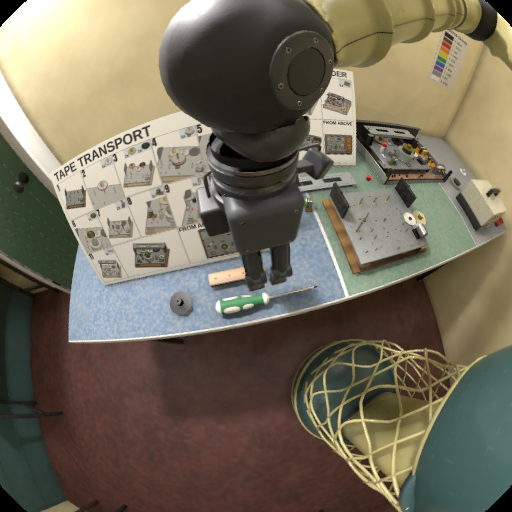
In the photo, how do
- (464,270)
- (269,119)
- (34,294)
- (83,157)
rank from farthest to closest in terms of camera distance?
(34,294) → (464,270) → (83,157) → (269,119)

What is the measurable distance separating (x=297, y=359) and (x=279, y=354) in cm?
10.4

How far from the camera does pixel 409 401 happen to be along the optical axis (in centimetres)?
48.4

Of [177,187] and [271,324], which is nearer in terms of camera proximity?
[177,187]

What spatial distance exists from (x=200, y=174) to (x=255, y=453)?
52.25 inches

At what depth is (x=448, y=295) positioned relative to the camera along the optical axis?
903 mm

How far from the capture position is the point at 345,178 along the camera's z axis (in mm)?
514

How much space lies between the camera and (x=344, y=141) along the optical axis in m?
0.505

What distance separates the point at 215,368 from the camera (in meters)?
1.022

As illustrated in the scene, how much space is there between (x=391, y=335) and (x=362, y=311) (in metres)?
0.262

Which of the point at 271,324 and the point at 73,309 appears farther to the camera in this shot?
the point at 271,324

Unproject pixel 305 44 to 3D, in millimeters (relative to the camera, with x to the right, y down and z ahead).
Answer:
(18, -75, 44)

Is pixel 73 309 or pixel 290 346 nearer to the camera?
pixel 73 309

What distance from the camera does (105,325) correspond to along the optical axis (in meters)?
0.382

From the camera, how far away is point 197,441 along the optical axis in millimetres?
819

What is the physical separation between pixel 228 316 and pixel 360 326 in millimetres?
1005

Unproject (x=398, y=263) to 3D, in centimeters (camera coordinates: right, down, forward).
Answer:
(33.7, 1.8, 41.0)

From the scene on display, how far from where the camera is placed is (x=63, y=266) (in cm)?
88.3

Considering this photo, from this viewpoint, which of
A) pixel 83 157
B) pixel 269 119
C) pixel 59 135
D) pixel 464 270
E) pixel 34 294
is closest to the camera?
pixel 269 119

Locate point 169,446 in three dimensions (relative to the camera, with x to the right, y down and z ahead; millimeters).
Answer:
(-522, 1149, 792)

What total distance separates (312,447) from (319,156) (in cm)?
134.1

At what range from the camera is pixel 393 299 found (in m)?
1.118

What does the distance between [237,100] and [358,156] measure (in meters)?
0.676
